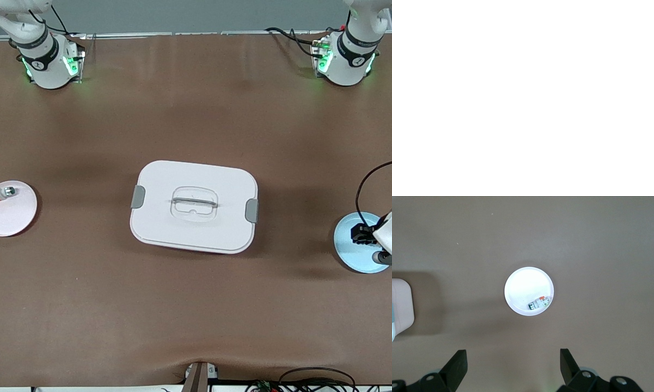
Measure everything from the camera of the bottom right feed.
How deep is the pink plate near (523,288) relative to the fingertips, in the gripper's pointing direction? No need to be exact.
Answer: 45 cm
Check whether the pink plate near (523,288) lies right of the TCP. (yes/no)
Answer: yes
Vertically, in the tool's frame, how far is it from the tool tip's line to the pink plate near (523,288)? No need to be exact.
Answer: up by 3 cm
